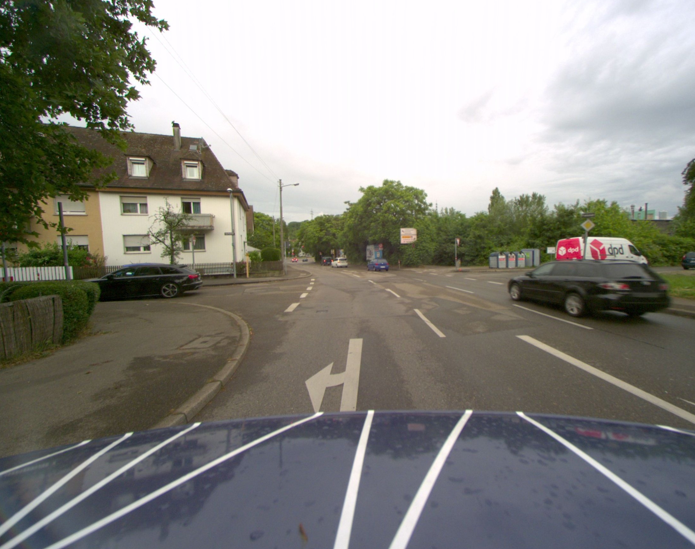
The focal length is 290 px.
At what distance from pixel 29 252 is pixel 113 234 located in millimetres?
19598

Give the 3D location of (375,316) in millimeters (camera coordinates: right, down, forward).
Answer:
(881, 1210, 8493)

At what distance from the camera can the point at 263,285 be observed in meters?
18.6

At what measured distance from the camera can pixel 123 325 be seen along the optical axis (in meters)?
7.77

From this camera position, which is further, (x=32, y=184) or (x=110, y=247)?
(x=110, y=247)

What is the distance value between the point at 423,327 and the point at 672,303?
4658 mm

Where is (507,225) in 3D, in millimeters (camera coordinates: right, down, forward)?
(21088, -6458, 36017)

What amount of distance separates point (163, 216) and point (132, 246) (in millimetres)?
5117

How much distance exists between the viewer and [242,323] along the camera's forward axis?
845cm

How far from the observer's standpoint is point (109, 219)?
73.7ft

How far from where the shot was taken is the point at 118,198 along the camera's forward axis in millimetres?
22476

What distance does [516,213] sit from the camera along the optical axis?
39564 mm

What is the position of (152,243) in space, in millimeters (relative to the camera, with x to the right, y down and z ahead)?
(-14524, -2386, 23232)

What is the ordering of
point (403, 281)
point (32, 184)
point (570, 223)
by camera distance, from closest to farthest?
point (32, 184)
point (403, 281)
point (570, 223)

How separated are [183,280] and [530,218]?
117ft

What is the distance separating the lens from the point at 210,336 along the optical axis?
654cm

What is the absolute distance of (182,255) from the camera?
2384cm

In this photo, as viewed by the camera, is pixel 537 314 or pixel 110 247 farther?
pixel 110 247

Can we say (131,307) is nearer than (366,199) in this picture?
Yes

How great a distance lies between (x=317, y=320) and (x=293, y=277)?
51.5 ft

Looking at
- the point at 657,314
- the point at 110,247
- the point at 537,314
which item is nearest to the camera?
the point at 657,314

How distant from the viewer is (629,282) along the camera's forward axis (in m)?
5.85

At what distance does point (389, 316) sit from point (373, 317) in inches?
18.2
